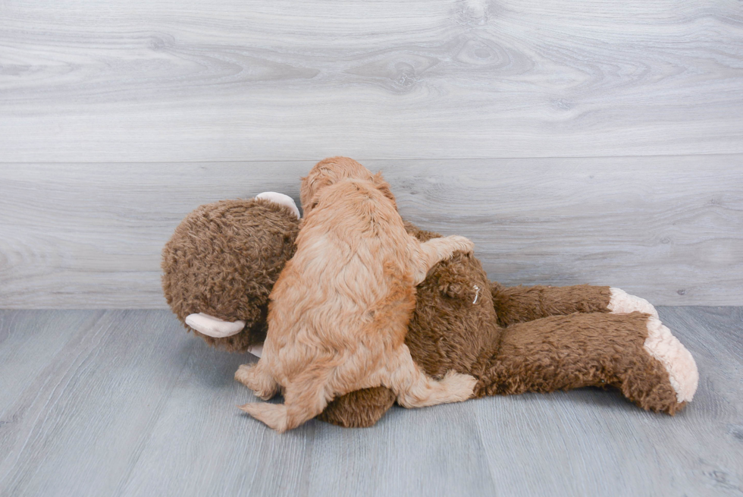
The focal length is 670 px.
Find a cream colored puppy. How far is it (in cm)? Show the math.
Position in the image: (346, 303)
Edges: (317, 414), (374, 175)
Apparent size = √((374 − 317)² + (414 − 175)²) = 246 px
True size ≈ 26.0 cm
Depth = focal length × true size / apparent size = 670 × 26.0 / 246 = 70.8 cm
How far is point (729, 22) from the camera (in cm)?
83.8
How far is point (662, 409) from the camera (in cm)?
72.6
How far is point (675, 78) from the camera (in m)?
0.856
